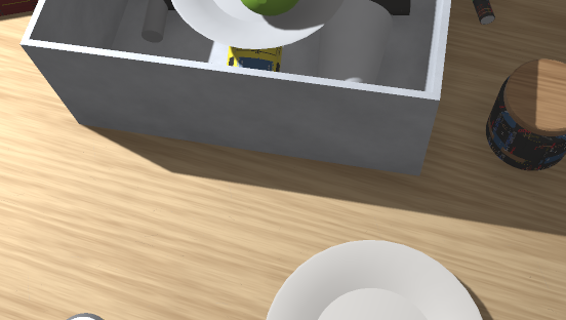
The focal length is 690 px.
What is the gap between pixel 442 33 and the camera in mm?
625

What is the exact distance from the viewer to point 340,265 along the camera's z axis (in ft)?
2.315

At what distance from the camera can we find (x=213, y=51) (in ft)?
2.739

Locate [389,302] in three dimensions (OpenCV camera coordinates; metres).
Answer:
(0.106, 0.142, 0.696)

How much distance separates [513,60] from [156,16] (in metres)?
0.429

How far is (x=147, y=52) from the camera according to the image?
0.842 meters

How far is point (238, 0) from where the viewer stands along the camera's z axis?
72.7 centimetres

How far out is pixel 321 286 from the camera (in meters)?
0.700

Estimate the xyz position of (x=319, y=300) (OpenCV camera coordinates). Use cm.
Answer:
(3.6, 14.0, 69.8)

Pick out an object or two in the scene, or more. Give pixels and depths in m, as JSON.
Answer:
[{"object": "jar", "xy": [538, 114], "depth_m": 0.667}]

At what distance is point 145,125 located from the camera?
2.545ft

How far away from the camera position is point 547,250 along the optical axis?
70.9cm

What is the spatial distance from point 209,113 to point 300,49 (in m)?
0.173
